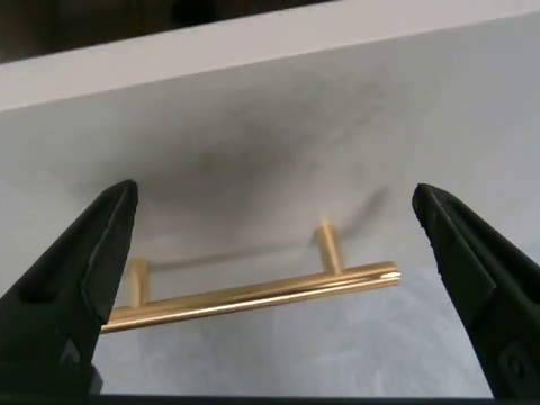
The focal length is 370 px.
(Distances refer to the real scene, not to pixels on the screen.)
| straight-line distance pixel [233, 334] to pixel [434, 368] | 12.4 in |
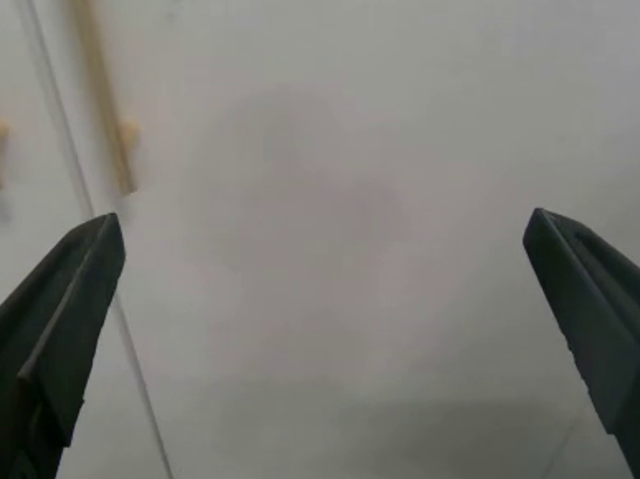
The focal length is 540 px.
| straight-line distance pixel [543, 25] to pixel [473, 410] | 13.3 in |
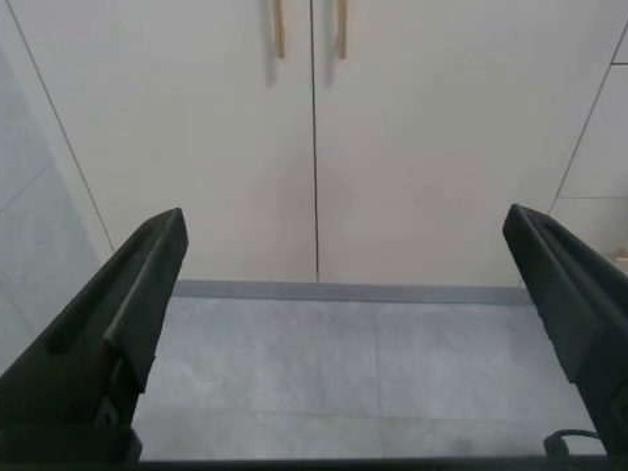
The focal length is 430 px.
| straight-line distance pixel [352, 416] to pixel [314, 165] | 18.7 in |
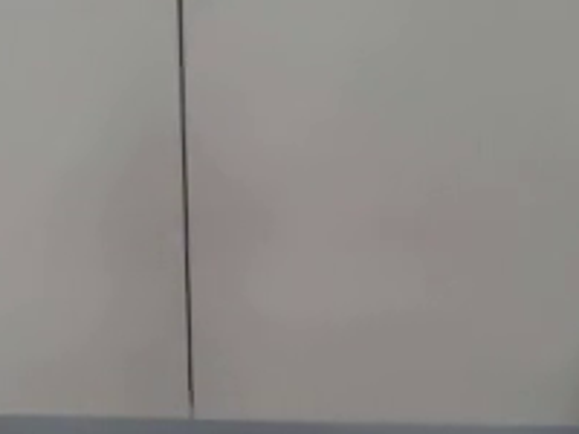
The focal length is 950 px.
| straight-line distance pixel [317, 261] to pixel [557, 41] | 9.7 in |
